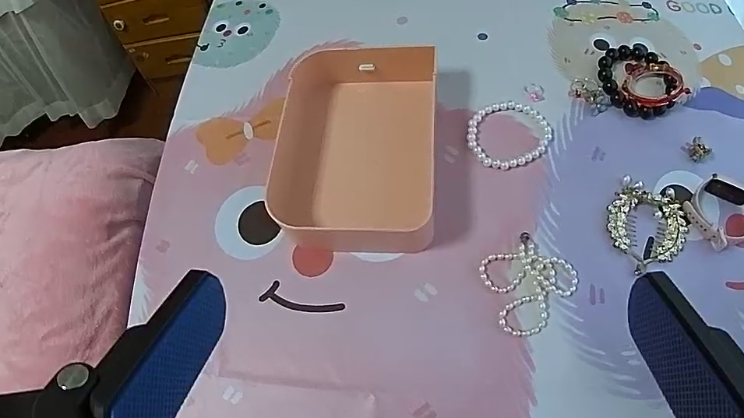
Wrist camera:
<question>If the robot picked up the small gold brooch seen at x=699, y=148, which horizontal direction would it need to carry it to reach the empty peach box seen at x=356, y=150?</question>
<answer>Left.</answer>
<question>For the empty peach box seen at x=356, y=150 to end up at the pink smartwatch seen at x=728, y=209, does it shift right or left?</question>
<answer>Right.</answer>
<question>Is the empty peach box seen at x=356, y=150 skinnier than 0.08 metres? Answer yes or no.</question>
<answer>No.</answer>
<question>Please state how far the gold leaf hair clip seen at x=647, y=220 has to travel left/right, up/down and forward/back, in directions relative to the camera, to get to the empty peach box seen at x=356, y=150. Measure in m.</question>
<answer>Left 0.244 metres; up 0.058 metres; forward 0.057 metres.</answer>
<question>The gold leaf hair clip seen at x=647, y=220 stays where it is. Does the small gold brooch seen at x=699, y=148 need to move up or down in the image to get there?</question>
<answer>Down.</answer>
